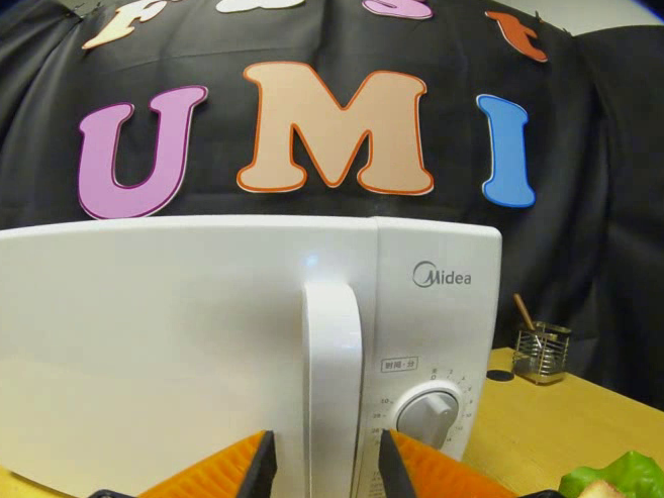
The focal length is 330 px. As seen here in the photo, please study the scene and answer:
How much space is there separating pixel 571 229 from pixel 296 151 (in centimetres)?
63.3

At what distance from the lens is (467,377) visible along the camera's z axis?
0.520 ft

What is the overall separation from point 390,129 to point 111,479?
632mm

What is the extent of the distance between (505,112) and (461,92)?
0.11m

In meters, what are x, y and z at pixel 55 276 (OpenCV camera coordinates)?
(-0.141, 0.009, 0.120)

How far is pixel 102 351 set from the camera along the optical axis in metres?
0.12

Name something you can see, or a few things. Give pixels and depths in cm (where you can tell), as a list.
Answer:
- round dial (429,416): 14.7 cm
- stick (524,312): 49.6 cm
- wooden table (588,421)
- white microwave (133,361): 12.7 cm
- vertical door handle (333,381): 11.7 cm

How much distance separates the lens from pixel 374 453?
14.6 cm

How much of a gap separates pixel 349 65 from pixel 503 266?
1.765ft

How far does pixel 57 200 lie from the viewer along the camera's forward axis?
0.50m

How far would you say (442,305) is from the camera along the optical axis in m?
0.15

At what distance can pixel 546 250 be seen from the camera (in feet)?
1.94

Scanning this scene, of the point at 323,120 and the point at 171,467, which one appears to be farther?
the point at 323,120

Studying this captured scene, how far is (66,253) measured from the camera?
0.12 m

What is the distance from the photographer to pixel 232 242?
136mm

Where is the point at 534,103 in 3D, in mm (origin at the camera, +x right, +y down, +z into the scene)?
(475, -419, 590)

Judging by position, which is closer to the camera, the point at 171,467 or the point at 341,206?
the point at 171,467

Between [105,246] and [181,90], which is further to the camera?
[181,90]
